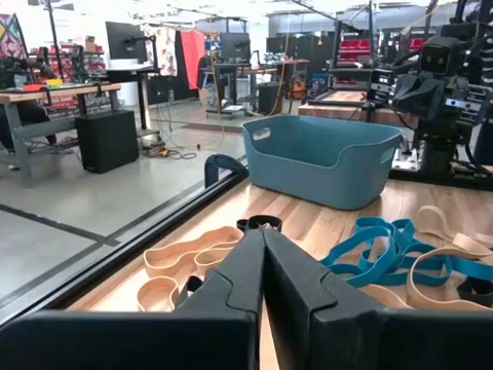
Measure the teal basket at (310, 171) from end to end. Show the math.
True size ≈ 25.5 cm
Endpoints: (246, 153), (389, 170)
Size in pixels = √((389 - 246)² + (170 - 153)²) = 144 px
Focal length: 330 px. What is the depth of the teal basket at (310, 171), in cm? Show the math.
Depth = focal length · true size / size in pixels = 330 · 25.5 / 144 = 58.4 cm
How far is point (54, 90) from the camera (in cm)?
300.9
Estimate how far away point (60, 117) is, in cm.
363.8
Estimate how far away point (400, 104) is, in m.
0.49
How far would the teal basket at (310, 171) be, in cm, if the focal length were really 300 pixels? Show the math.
Depth = focal length · true size / size in pixels = 300 · 25.5 / 144 = 53.1 cm
